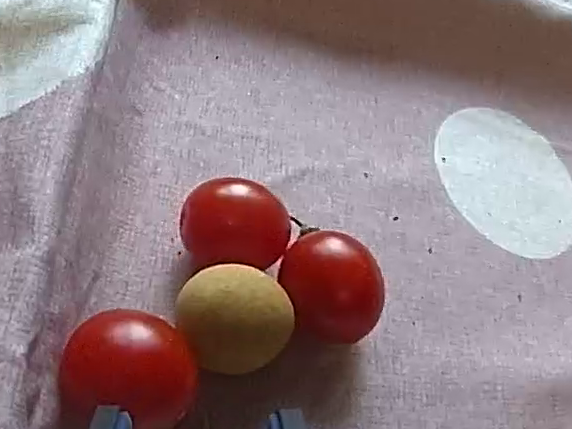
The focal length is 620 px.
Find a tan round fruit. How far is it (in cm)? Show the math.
Position in the image: (235, 317)
Endpoints: (207, 267), (263, 366)
Size in pixels = sqrt((263 - 207)^2 + (366 - 267)^2) = 114 px
Actual size: about 2.6 cm
Distance = focal length * actual size / size in pixels = 620 * 2.6 / 114 = 14.1 cm
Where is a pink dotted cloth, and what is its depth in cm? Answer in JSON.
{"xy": [6, 48], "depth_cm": 16.6}
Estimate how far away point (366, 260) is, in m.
0.149
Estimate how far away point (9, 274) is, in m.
0.124
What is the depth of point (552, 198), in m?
0.211
